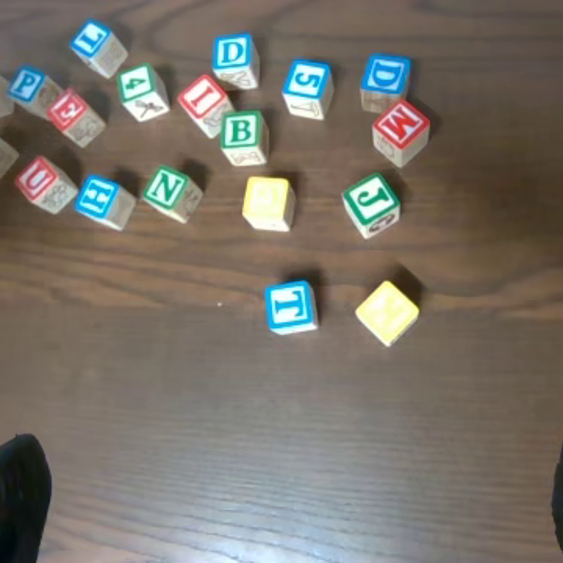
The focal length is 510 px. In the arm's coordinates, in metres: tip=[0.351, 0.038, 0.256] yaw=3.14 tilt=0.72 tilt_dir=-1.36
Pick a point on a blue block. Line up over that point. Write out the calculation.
Blue block: pixel (291, 315)
Where the gripper would land: (363, 434)
Error right in the image ~ -0.043 m
Error up in the image ~ 0.077 m
Image right, in the arm's axes = (cos(yaw), sin(yaw)) = (cos(3.14), sin(3.14)) = (-1.000, 0.002)
Image up, in the arm's axes = (-sin(yaw), cos(yaw)) = (-0.002, -1.000)
Move = error right * image right + error up * image up = -0.043 * (-1.000, 0.002) + 0.077 * (-0.002, -1.000) = (0.043, -0.077) m
Goal = tip + move = (0.351, 0.038) + (0.043, -0.077) = (0.394, -0.039) m
Distance to move = sqrt(0.043**2 + (-0.077)**2) = 0.088 m
Lined up before the move (within 0.02 m)? 0.088 >= 0.02, so no
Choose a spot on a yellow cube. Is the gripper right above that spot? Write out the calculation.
Yellow cube: pixel (268, 210)
Where the gripper would land: (363, 434)
Error right in the image ~ -0.060 m
Error up in the image ~ 0.153 m
Image right, in the arm's axes = (cos(yaw), sin(yaw)) = (cos(3.14), sin(3.14)) = (-1.000, 0.002)
Image up, in the arm's axes = (-sin(yaw), cos(yaw)) = (-0.002, -1.000)
Move = error right * image right + error up * image up = -0.060 * (-1.000, 0.002) + 0.153 * (-0.002, -1.000) = (0.060, -0.153) m
Goal = tip + move = (0.351, 0.038) + (0.060, -0.153) = (0.411, -0.115) m
Distance to move = sqrt(0.060**2 + (-0.153)**2) = 0.164 m
Lined up (within 0.02 m)? 0.164 >= 0.02, so no
